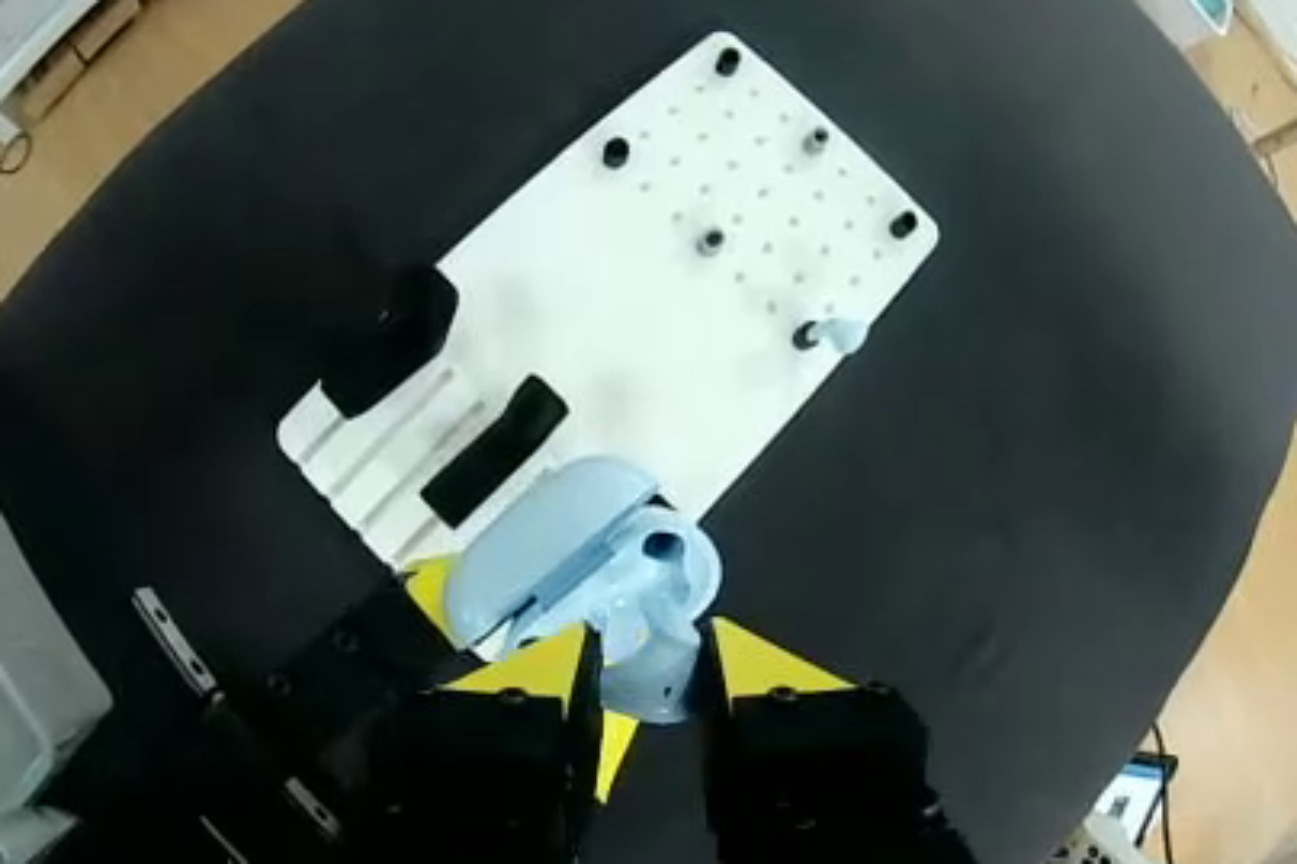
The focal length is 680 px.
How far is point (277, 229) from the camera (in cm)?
27.9
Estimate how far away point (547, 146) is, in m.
0.305
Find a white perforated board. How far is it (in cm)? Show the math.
Location: (595, 290)
Opposite edges: (491, 216), (738, 474)
Size in the image = √((738 - 491)² + (474 - 216)²) = 357 px
Real size ≈ 15.7 cm
Distance from the camera = focal length · real size / size in the image = 680 · 15.7 / 357 = 29.9 cm
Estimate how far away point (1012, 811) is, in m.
0.296
